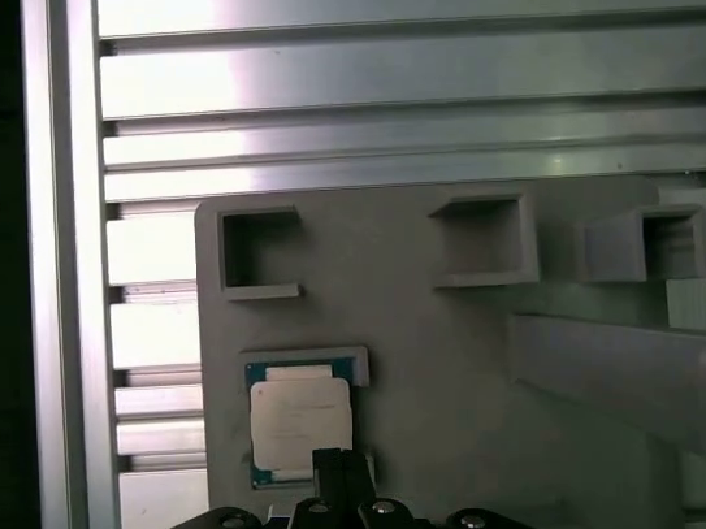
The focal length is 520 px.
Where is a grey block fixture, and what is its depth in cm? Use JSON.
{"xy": [650, 230], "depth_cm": 21.9}
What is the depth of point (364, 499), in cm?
12.3
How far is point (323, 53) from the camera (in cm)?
24.8
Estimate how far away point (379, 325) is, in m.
0.238
